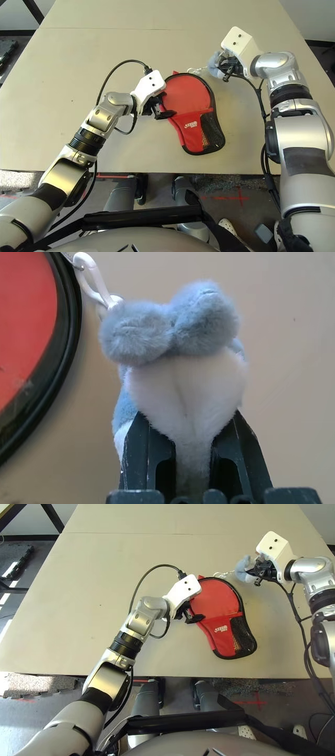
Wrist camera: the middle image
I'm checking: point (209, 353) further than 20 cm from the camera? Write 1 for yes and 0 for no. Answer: 0
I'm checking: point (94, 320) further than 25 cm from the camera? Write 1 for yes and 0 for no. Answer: 0
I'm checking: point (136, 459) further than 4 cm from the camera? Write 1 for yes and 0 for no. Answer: 1
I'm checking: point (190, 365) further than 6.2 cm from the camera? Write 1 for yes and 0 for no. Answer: 1
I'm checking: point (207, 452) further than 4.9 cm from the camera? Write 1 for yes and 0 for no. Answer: 1
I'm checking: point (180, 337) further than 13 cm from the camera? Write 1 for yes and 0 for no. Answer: 0
